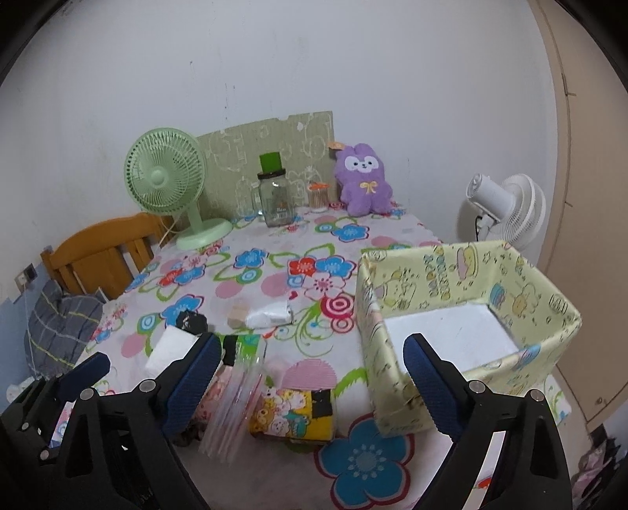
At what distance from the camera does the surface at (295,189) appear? 701 mm
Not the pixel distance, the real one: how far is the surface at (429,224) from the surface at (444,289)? 617 mm
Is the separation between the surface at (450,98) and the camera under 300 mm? No
